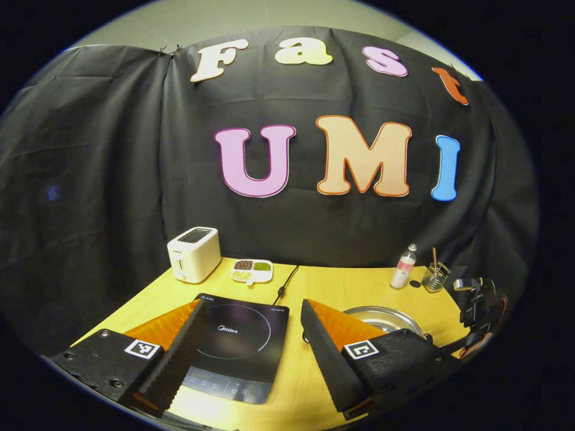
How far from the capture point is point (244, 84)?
1.779 feet

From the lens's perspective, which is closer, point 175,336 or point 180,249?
point 175,336

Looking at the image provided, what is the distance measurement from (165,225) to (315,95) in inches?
34.21

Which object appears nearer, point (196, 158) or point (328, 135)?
point (328, 135)

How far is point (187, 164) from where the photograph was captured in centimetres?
66.4

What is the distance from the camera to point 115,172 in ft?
1.654

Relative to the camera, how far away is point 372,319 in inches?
14.76

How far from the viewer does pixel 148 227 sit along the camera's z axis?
67.2 centimetres

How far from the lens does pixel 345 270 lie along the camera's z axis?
72.1cm

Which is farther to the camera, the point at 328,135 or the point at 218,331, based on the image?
the point at 328,135

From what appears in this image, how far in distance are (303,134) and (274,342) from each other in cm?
67.2

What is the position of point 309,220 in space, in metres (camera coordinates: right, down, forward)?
(0.082, 0.020, 0.689)

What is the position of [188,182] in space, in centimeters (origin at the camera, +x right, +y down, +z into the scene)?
(-39.4, -15.7, 68.7)

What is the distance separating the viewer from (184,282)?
1.824 feet

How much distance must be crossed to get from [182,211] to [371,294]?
822 millimetres

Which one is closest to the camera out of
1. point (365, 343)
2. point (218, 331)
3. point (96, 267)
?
point (365, 343)

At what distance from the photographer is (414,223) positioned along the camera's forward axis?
2.109 feet

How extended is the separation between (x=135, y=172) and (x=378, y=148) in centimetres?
93.0

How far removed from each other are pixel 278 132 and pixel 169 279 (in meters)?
0.703

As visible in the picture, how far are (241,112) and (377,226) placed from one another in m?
0.684

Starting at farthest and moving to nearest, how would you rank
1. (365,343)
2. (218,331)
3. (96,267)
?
(96,267), (218,331), (365,343)

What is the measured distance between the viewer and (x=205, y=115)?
59.7 cm

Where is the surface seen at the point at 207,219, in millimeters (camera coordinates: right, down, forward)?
(-325, 20, 734)
